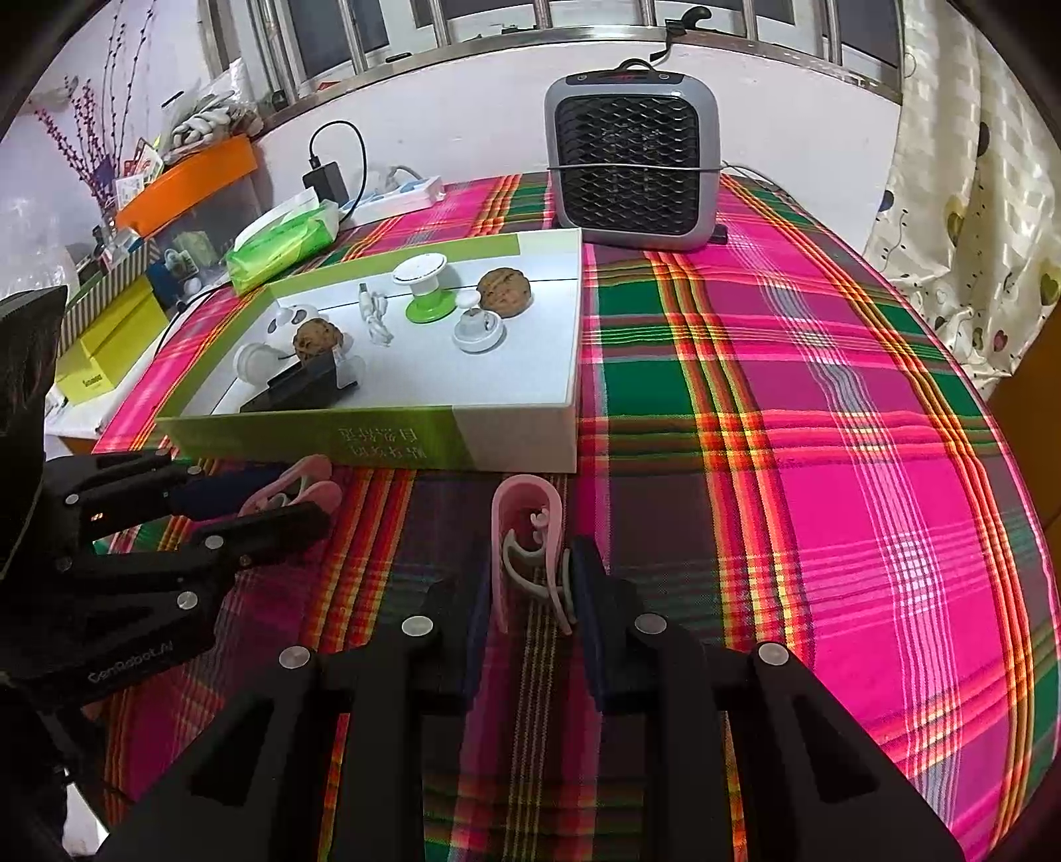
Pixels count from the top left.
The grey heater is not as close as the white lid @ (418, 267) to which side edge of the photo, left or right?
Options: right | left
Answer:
left
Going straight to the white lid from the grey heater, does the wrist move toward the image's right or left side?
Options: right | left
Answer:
left
